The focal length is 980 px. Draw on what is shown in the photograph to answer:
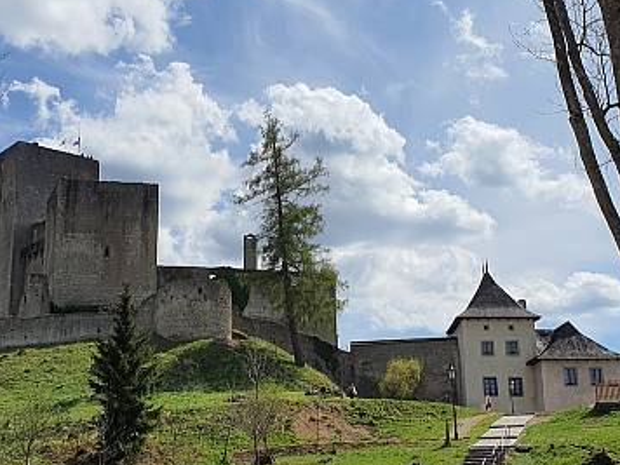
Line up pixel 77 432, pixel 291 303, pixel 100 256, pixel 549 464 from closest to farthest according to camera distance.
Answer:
pixel 549 464, pixel 77 432, pixel 291 303, pixel 100 256

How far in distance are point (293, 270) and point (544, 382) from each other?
41.3ft

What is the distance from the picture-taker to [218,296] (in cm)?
5110

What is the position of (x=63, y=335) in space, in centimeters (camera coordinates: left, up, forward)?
(1295, -540, 5107)

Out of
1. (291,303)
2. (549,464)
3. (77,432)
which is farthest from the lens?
(291,303)

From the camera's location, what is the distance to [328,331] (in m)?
60.7

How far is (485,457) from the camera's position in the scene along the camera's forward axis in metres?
29.0

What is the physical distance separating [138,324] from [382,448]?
21706 millimetres

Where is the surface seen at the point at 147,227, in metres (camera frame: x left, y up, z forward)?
(9.91, 0.31, 59.21)

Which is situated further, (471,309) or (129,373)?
(471,309)

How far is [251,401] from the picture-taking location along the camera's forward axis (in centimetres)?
3148

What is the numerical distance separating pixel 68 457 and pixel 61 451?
0.65 m

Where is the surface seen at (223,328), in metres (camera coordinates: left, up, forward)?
(4.50, -4.98, 50.84)

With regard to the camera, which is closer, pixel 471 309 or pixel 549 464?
pixel 549 464

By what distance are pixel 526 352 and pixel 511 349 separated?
0.76m

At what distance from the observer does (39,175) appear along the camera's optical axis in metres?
64.0

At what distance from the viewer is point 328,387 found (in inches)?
1744

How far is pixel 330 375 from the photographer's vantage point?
51.2 metres

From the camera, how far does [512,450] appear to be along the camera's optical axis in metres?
30.0

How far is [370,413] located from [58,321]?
69.9 feet

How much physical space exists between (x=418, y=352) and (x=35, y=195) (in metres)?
27.6

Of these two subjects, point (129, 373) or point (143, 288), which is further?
point (143, 288)

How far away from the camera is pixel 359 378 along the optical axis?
2120 inches
